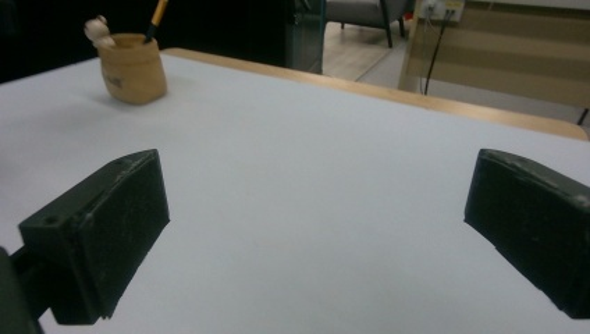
Q: Grasp planning: width of the tan wooden pen cup at (134, 77)?
A: 77 millimeters.
